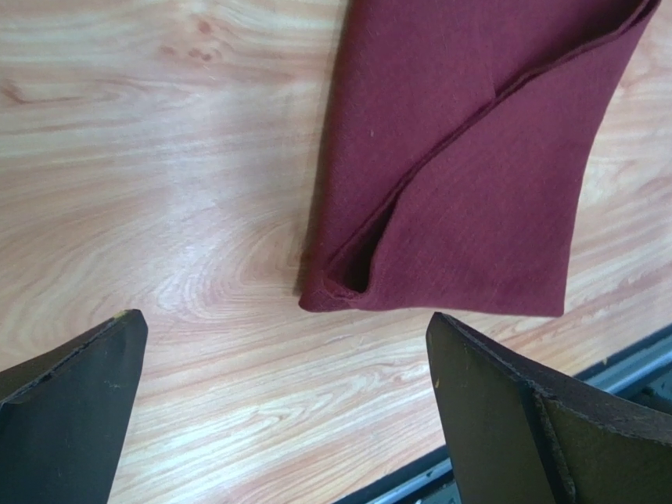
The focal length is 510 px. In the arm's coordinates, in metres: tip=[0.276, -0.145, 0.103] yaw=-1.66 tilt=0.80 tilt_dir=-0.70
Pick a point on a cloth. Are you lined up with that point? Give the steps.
Cloth: at (484, 55)
Where the gripper would land if it went straight down: (179, 258)
Offset right in the picture ~ 0.185 m
Offset up in the picture ~ 0.100 m
Picture right, in the arm's axes = (cos(yaw), sin(yaw)) = (cos(-1.66), sin(-1.66)) = (-0.089, -0.996)
Picture up, in the arm's axes = (-sin(yaw), cos(yaw)) = (0.996, -0.089)
Move = offset right * picture right + offset up * picture up = 0.185 * (-0.089, -0.996) + 0.100 * (0.996, -0.089) = (0.083, -0.193) m
Goal = tip + move = (0.276, -0.145) + (0.083, -0.193) = (0.359, -0.338) m
Length of the move = sqrt(0.083**2 + (-0.193)**2) = 0.210 m
Lined up (within 0.02 m)? 0.210 >= 0.02, so no
